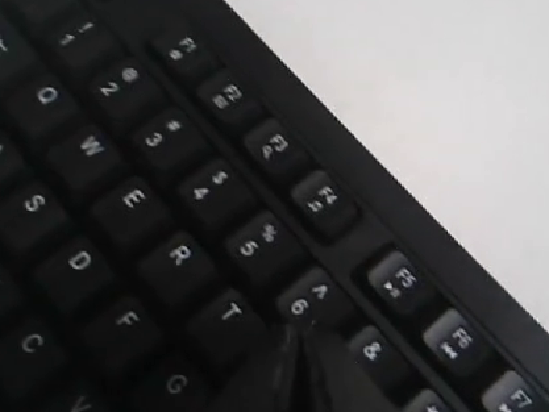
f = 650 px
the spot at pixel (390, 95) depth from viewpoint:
19.9 cm
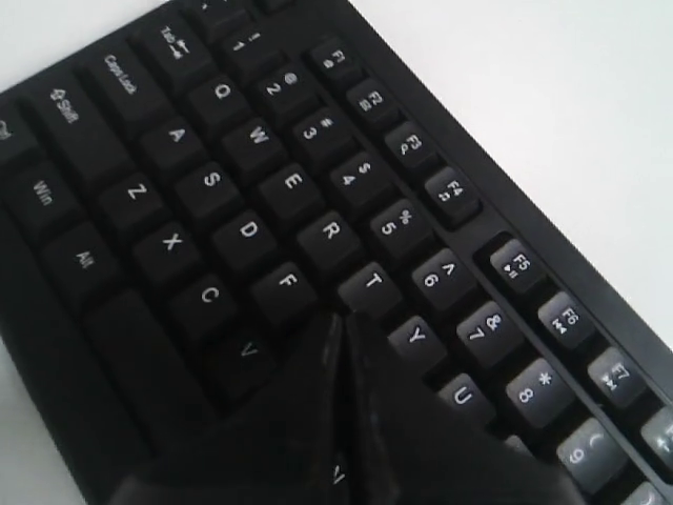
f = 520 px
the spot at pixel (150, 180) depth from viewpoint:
15.3 cm
